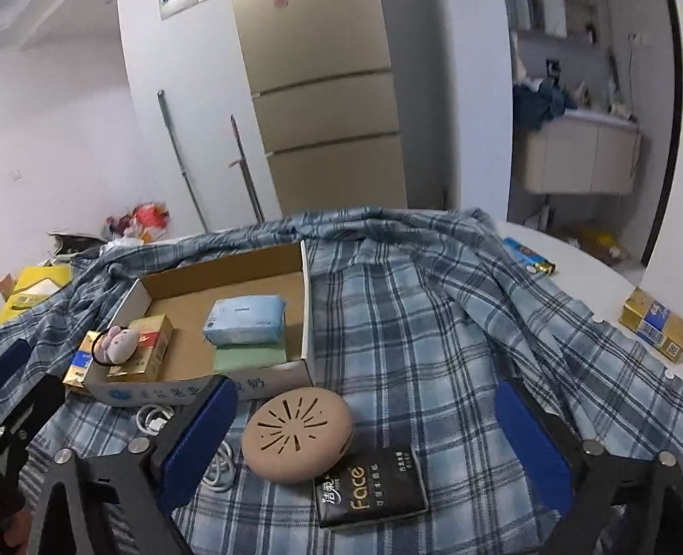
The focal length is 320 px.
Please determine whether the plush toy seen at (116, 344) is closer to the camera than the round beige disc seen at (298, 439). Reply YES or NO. NO.
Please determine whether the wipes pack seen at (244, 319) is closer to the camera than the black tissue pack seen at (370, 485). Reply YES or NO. NO.
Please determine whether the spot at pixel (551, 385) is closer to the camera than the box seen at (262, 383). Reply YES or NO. YES.
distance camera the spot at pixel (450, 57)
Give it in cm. 99.5 cm.
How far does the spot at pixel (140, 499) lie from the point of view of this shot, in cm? 4.5 cm.
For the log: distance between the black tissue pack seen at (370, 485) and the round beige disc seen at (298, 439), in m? 0.055 m.
